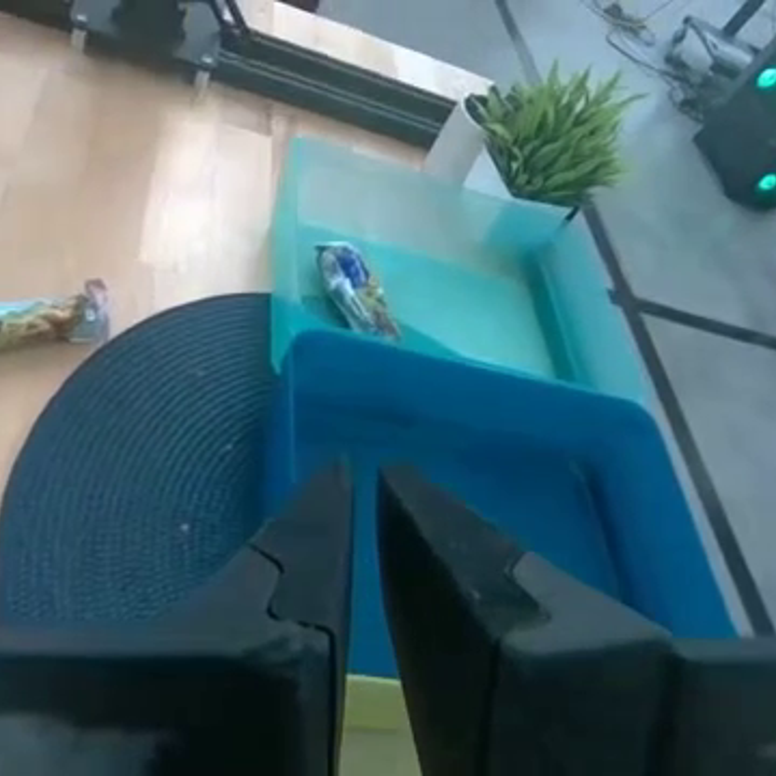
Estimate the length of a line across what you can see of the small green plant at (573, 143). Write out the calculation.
Real size ≈ 9.3 cm
Opposite edges: (543, 81), (594, 186)
Apparent size = √((594 - 543)² + (186 - 81)²) = 117 px
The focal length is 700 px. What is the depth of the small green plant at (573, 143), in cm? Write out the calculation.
Distance from the camera = focal length · real size / apparent size = 700 · 9.3 / 117 = 55.6 cm
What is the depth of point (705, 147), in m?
3.699
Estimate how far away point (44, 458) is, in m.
0.373
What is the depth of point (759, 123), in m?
3.488
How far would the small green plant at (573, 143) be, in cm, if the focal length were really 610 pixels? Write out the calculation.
Distance from the camera = focal length · real size / apparent size = 610 · 9.3 / 117 = 48.5 cm
